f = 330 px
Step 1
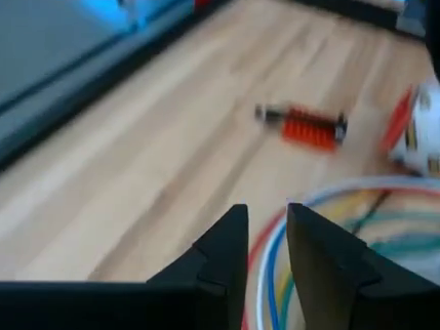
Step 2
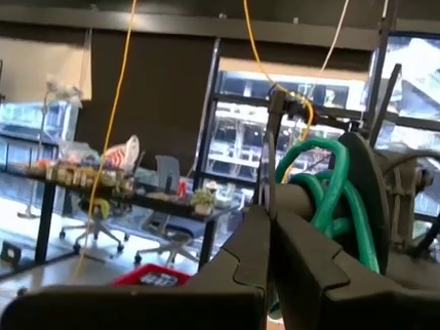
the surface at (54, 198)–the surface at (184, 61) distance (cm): 185
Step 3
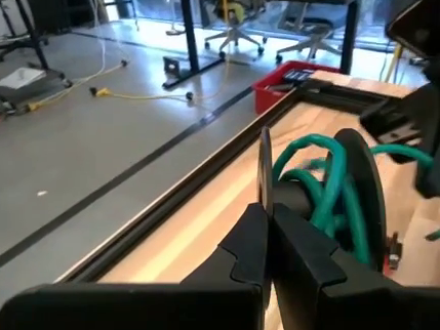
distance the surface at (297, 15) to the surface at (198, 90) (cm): 120
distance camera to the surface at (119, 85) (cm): 315
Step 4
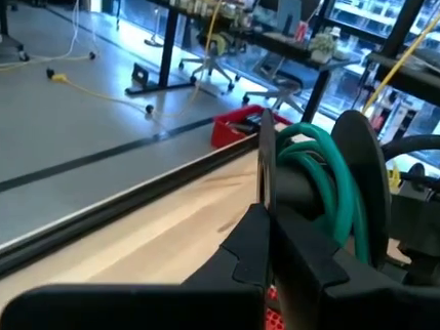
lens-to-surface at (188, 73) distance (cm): 370
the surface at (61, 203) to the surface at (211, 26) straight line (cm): 147
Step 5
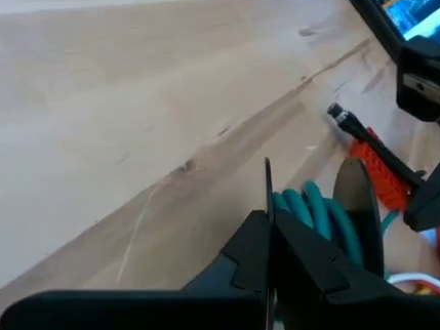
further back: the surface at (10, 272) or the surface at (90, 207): surface at (90, 207)
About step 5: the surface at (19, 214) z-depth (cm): 10
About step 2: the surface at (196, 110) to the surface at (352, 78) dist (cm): 159
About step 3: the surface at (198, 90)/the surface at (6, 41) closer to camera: surface at (198, 90)
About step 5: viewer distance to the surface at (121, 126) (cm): 13
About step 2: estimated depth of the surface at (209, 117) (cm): 353
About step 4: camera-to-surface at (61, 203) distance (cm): 162
